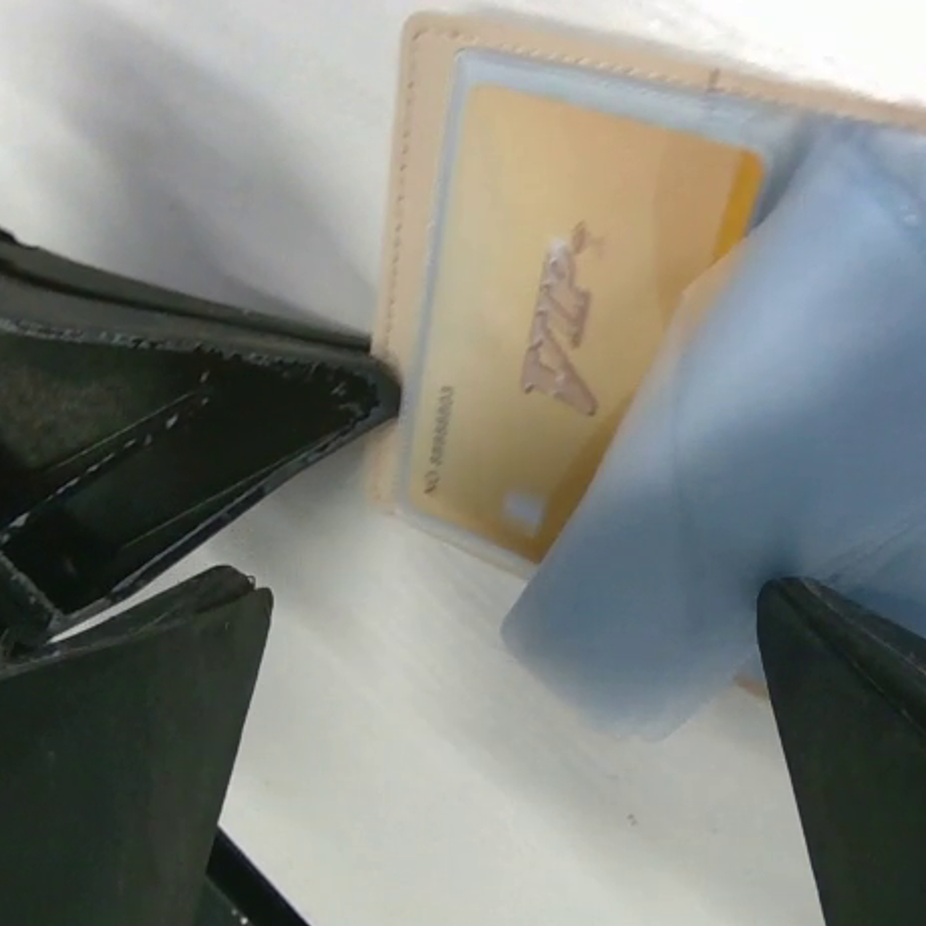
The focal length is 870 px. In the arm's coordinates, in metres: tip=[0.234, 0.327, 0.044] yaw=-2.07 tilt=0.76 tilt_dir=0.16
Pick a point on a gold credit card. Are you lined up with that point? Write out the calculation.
Gold credit card: at (572, 363)
Spot straight below the gripper: (541, 562)
Gap right in the picture ~ -0.002 m
Gap up in the picture ~ 0.034 m
Picture right, in the arm's axes = (cos(yaw), sin(yaw)) = (cos(-2.07), sin(-2.07)) = (-0.479, -0.878)
Picture up, in the arm's axes = (-sin(yaw), cos(yaw)) = (0.878, -0.479)
Move = gap right * picture right + gap up * picture up = -0.002 * (-0.479, -0.878) + 0.034 * (0.878, -0.479) = (0.031, -0.015) m
New position = tip + move = (0.234, 0.327) + (0.031, -0.015) = (0.265, 0.312) m
Length of the move = sqrt(0.031**2 + (-0.015)**2) = 0.034 m
Lined up (within 0.02 m)? 0.034 >= 0.02, so no
